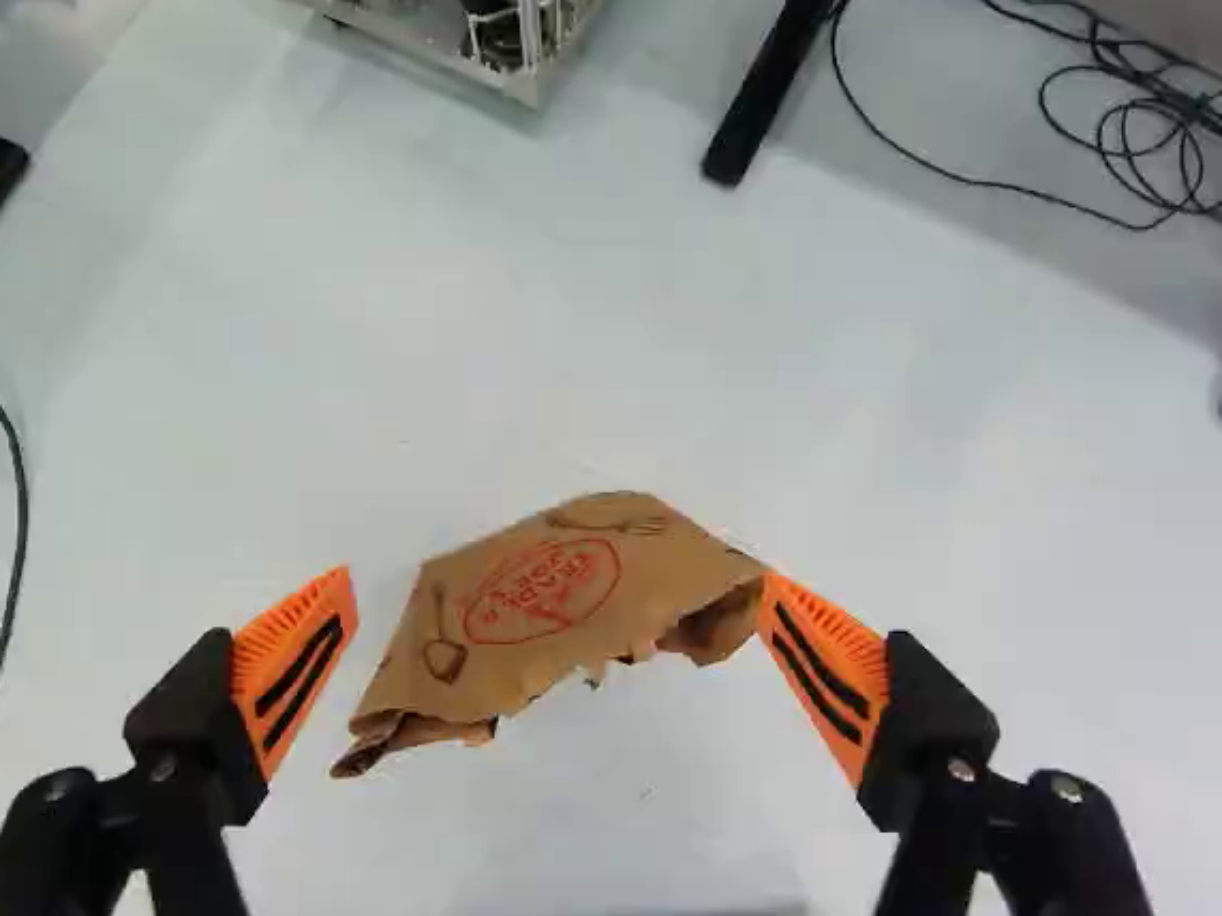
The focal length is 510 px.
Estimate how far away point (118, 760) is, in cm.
68.9
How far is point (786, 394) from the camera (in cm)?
74.3
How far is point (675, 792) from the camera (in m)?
0.676
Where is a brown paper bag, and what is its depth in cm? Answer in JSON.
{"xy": [602, 578], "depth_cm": 51.3}
